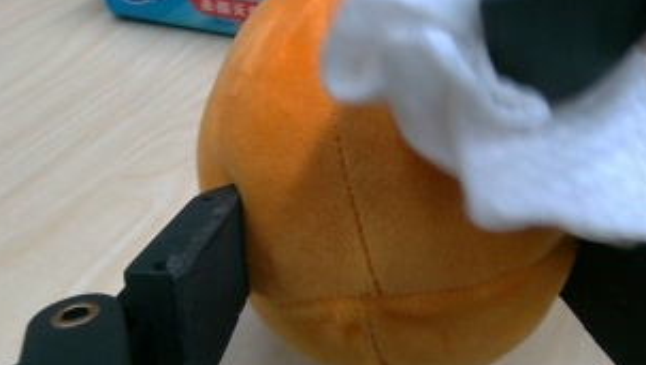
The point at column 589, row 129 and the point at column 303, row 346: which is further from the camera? point at column 303, row 346
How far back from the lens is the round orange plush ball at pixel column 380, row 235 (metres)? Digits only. 0.073
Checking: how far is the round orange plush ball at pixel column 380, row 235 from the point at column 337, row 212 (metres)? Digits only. 0.008
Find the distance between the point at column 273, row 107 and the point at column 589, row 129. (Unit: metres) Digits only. 0.046
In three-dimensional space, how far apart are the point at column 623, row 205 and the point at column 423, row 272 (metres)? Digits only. 0.030
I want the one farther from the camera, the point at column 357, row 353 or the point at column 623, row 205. point at column 357, row 353
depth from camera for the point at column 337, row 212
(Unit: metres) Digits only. 0.074
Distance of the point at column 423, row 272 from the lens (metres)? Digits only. 0.073
